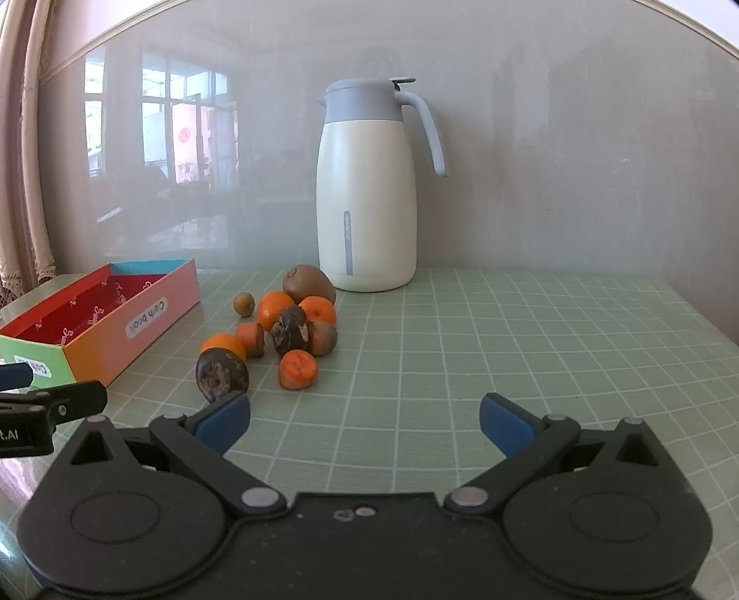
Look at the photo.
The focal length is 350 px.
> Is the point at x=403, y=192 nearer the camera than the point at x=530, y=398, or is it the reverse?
the point at x=530, y=398
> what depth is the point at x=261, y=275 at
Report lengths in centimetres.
51 cm
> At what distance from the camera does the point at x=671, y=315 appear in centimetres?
34 cm
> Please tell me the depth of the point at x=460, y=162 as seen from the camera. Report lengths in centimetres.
48 cm
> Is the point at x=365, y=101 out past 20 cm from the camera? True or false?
true
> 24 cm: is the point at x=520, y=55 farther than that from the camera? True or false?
true
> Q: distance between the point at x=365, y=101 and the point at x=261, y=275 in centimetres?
29 cm
